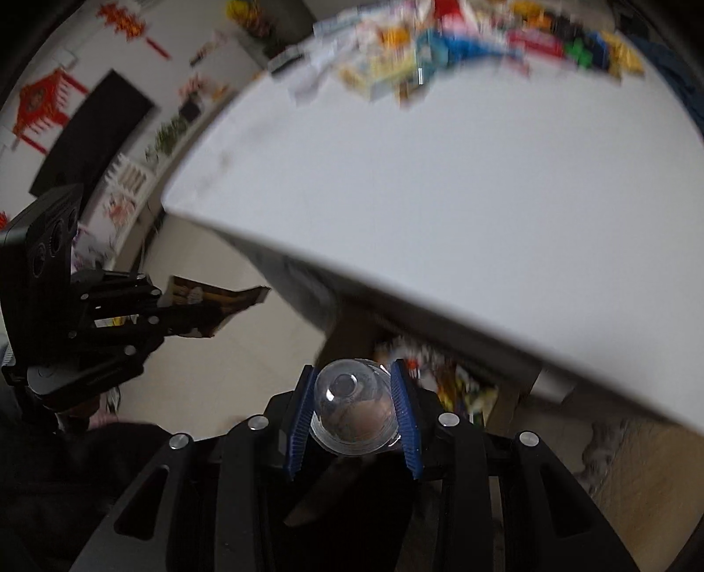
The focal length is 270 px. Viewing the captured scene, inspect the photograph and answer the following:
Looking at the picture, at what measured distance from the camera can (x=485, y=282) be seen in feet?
0.421

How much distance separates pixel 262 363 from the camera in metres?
1.053

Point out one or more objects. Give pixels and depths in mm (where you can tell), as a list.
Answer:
- white table [440,198]: 153 mm
- clear plastic dome lid [352,407]

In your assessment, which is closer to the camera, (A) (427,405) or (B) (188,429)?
(A) (427,405)

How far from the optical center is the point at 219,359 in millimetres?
1156

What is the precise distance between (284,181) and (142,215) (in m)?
2.412

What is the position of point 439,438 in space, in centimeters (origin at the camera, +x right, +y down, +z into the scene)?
(2.5, 4.0, 7.2)

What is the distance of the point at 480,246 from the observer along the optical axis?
0.442 feet

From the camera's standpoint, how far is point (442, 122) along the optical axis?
173 millimetres

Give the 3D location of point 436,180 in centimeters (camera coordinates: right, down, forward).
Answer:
(5.3, -8.2, 15.8)

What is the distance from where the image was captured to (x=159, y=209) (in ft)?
6.019

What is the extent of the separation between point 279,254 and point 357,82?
21.9cm

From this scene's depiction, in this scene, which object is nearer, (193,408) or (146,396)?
(193,408)

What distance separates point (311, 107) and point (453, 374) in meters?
0.617

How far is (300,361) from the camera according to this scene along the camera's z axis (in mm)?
984

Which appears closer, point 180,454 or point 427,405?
point 180,454

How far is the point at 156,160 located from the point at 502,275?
2.605m

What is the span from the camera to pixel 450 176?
155mm
